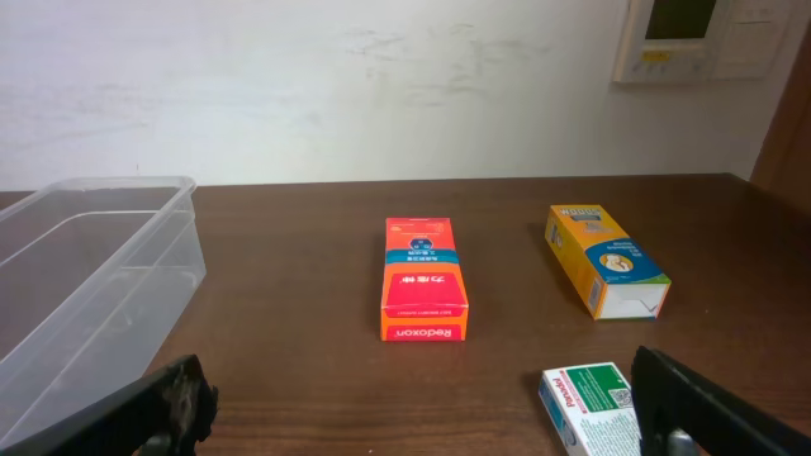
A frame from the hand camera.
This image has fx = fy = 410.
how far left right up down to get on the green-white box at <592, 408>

11.8 cm right, 13.7 cm down

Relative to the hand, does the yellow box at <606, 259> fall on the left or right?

right

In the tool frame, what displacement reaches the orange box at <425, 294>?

1.7 cm right, 11.5 cm down, 20.5 cm forward

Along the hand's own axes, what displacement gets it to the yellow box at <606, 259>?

18.0 cm right, 10.6 cm down, 24.9 cm forward

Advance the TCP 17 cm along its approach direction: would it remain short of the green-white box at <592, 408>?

no

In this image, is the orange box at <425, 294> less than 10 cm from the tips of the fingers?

no

